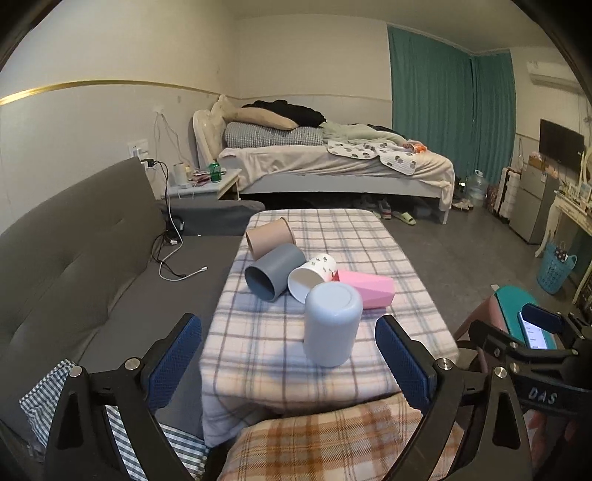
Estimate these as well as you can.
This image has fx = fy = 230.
Operator: Give me the direct distance from the pale grey cup seen at x=332, y=328 to the plaid table seen at x=259, y=344. In millimeters, please.
Robot: 130 millimetres.
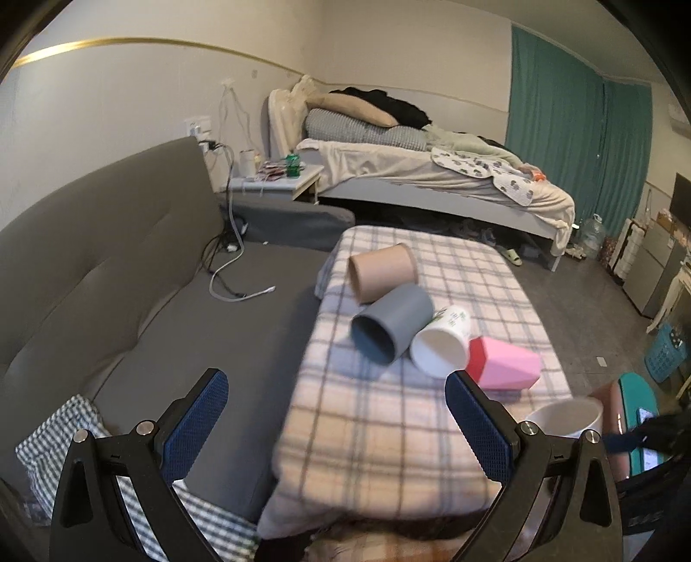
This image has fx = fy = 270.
Operator: Give me the direct distance from the dark grey cup seen at x=391, y=329 to the grey sofa seen at x=130, y=276. In millimeters, please.
Robot: 670 millimetres.
